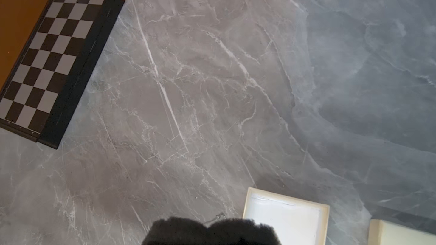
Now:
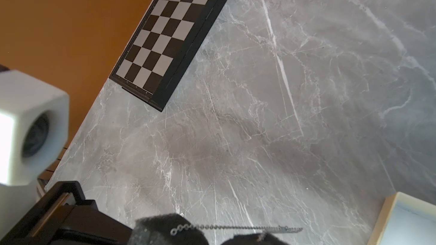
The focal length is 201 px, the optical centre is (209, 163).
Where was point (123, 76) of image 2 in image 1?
[3, 117]
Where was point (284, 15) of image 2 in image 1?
[161, 47]
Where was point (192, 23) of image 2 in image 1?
[74, 57]
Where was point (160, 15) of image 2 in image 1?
[39, 49]
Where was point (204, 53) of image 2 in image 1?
[95, 85]
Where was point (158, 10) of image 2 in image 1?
[37, 43]
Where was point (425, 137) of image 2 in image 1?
[267, 139]
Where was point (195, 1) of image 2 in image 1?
[74, 35]
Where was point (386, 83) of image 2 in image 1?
[240, 100]
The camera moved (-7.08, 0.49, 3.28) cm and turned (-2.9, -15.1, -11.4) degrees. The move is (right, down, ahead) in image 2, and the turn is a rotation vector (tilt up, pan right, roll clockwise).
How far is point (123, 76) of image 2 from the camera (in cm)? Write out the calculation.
Same point in image 1: (3, 117)
Lens distortion: small, but non-square pixels can throw off triangulation
Depth ~ 42.0 cm
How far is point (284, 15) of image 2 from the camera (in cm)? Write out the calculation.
Same point in image 1: (161, 47)
Lens distortion: small, but non-square pixels can throw off triangulation
Depth ~ 32.2 cm
